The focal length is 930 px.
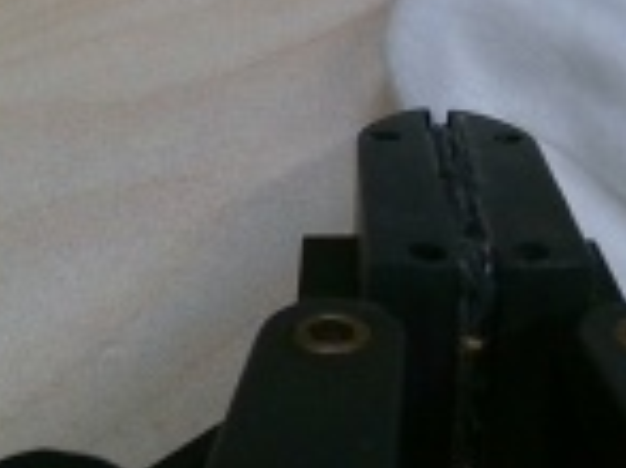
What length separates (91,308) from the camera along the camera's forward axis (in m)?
0.112

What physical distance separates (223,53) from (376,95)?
0.075 feet

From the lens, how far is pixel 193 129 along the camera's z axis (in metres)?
0.121

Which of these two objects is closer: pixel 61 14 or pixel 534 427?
pixel 534 427

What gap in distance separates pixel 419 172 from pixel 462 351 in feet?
0.064

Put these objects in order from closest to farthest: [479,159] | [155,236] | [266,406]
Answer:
1. [266,406]
2. [479,159]
3. [155,236]

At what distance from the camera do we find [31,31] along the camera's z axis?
0.411 feet

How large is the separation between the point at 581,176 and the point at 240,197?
4.2 cm

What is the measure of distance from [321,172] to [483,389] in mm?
47

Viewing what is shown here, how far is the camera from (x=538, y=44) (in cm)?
11.2

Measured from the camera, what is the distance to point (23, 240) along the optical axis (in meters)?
0.115

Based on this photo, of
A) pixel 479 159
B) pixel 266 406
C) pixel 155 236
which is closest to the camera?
pixel 266 406

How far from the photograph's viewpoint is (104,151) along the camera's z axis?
0.120 meters

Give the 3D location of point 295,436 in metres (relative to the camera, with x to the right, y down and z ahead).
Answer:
(-0.001, 0.013, 0.063)

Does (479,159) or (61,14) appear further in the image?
(61,14)

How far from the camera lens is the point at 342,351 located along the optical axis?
7.1 cm

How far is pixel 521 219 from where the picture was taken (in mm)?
84

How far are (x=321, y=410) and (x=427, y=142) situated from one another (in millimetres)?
40

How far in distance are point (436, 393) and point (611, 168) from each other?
4.1cm

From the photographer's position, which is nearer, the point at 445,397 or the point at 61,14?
the point at 445,397

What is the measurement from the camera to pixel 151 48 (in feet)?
0.411

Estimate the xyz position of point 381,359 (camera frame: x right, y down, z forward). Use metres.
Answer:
(0.005, 0.009, 0.069)

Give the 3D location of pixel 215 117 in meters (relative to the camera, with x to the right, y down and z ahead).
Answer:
(-0.013, -0.016, 0.122)
